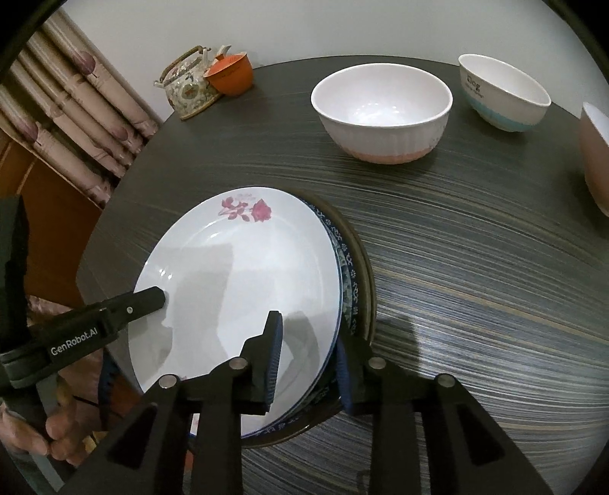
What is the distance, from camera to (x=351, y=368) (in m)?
0.077

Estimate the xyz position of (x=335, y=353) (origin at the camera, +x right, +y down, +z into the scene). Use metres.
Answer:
(0.015, 0.042, 0.100)

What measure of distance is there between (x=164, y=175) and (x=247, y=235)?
0.241m

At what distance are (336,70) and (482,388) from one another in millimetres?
403

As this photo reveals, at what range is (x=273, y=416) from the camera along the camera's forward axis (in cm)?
9.3

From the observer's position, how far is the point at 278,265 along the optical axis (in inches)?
5.68

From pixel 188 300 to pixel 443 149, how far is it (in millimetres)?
245

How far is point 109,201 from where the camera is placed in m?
0.369

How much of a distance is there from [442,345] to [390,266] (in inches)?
2.42

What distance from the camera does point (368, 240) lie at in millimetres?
158

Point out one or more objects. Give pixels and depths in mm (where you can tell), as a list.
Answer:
- blue-patterned plate (348, 277): 120 mm
- brown bowl (596, 160)
- brown-rimmed plate (365, 266): 126 mm

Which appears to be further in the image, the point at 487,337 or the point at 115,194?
the point at 115,194

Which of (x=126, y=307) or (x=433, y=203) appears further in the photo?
(x=433, y=203)

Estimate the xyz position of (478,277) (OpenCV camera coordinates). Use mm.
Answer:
(115, 12, 122)

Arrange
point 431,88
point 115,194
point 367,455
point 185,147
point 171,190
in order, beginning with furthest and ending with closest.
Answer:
point 115,194
point 185,147
point 171,190
point 431,88
point 367,455

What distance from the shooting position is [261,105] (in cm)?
27.9

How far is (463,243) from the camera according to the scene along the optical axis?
13.4cm

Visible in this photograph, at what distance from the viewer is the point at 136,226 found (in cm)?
27.5
